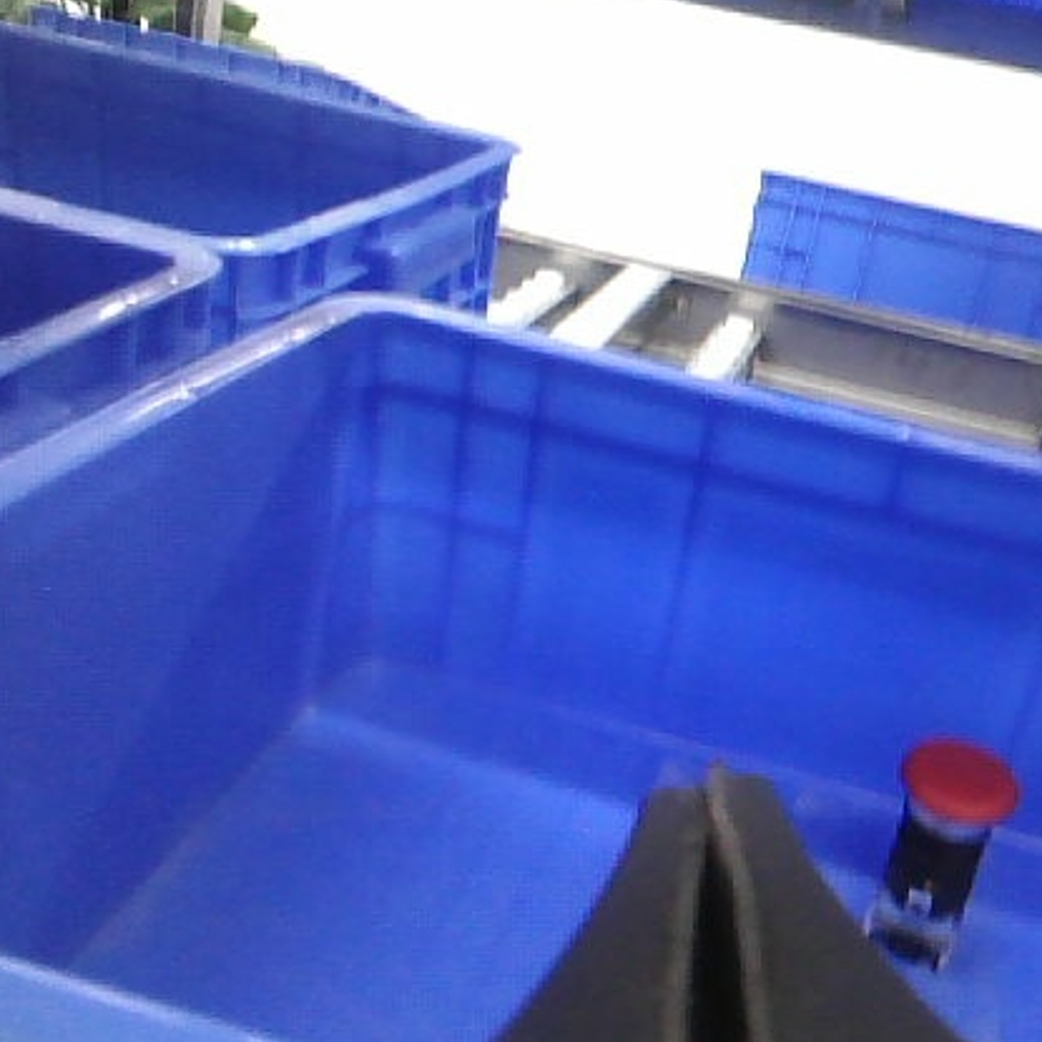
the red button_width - 4 centimeters
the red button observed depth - 40 centimeters
